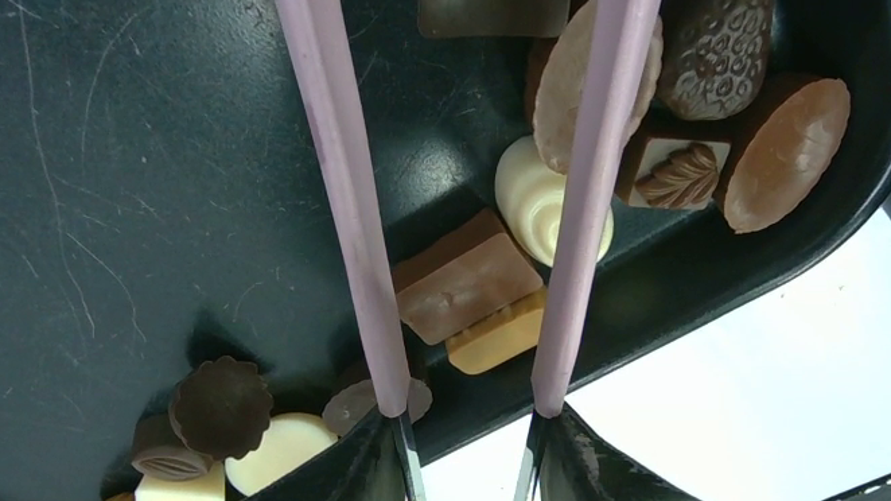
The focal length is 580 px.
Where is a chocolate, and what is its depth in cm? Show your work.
Location: (473, 275)
Edges: (436, 243), (483, 317)
Size in pixels = √((483 - 436)² + (317 - 243)²) = 88 px
Physical size ≈ 2.3 cm
Distance from the camera = focal length × physical size / size in pixels = 580 × 2.3 / 88 = 15.2 cm
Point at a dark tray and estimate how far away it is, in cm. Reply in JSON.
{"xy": [120, 252], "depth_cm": 14.4}
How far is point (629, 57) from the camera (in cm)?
7.5
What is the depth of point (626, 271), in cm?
16.5
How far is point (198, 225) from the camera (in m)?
0.14
